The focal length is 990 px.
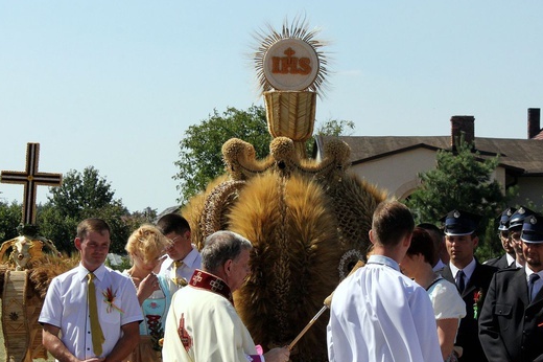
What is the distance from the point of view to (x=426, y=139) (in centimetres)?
4347

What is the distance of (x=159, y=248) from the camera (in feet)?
24.4

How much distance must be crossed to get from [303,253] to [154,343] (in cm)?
145

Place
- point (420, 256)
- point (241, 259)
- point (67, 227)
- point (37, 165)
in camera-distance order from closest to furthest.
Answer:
1. point (241, 259)
2. point (420, 256)
3. point (37, 165)
4. point (67, 227)

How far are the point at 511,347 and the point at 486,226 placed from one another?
20.4 m

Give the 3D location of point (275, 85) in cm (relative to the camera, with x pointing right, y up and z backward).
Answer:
(3, 87, -901)

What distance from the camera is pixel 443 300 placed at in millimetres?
5771

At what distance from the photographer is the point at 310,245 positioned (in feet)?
26.5

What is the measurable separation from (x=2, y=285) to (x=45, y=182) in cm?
152

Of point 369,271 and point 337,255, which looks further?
point 337,255

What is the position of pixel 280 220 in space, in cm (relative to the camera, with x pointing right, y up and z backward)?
(7, -32, -809)

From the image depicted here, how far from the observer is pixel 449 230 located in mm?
7247

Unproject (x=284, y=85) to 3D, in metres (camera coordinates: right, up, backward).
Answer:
(0.12, 0.87, -9.03)

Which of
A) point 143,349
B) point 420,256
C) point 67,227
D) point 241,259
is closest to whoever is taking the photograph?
point 241,259

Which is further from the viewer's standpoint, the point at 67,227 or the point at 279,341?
the point at 67,227

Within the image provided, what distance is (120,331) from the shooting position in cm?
678

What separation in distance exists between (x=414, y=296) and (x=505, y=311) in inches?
69.9

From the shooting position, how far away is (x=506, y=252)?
8.33m

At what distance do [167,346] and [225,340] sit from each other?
393 mm

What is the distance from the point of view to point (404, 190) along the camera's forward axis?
113ft

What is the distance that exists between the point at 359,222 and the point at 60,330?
291cm

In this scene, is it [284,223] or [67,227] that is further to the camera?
[67,227]

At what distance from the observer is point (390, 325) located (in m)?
4.83
